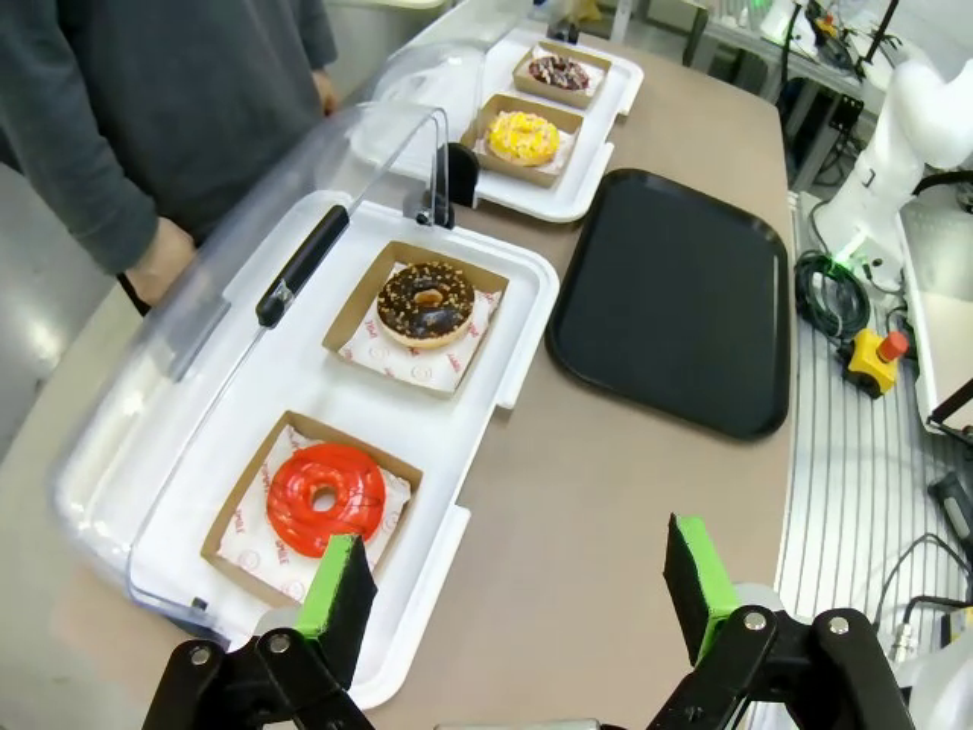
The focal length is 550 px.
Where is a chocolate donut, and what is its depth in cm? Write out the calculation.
Location: (427, 300)
Endpoints: (377, 304), (472, 304)
Apparent size = 472 - 377 = 95 px
Real size ~ 8.9 cm
Distance = focal length * real size / apparent size = 550 * 8.9 / 95 = 51.5 cm
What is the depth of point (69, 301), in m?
1.494
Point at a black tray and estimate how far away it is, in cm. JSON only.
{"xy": [671, 318], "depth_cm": 57.3}
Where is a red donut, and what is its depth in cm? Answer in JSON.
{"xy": [342, 470], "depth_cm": 41.4}
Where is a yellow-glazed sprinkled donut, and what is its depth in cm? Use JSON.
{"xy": [522, 137], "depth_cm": 65.4}
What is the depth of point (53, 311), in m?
1.471
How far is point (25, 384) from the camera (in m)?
1.345
